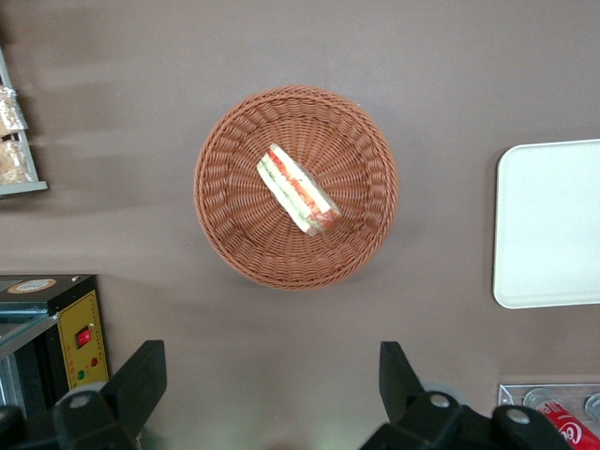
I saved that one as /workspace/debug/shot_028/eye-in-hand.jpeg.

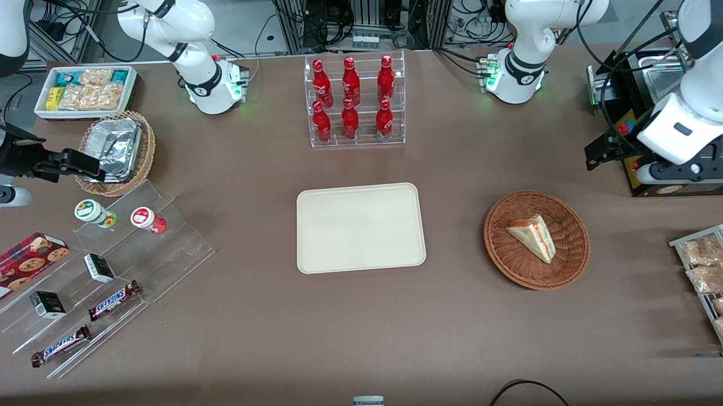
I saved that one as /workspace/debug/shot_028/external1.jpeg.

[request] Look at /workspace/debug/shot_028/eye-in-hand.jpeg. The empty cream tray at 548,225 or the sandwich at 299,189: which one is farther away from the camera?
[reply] The empty cream tray.
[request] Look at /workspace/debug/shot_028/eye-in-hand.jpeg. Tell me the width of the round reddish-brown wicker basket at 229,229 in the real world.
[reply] 29.3 centimetres.
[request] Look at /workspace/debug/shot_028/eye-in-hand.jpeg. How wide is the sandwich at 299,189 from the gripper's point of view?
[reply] 5.3 centimetres.
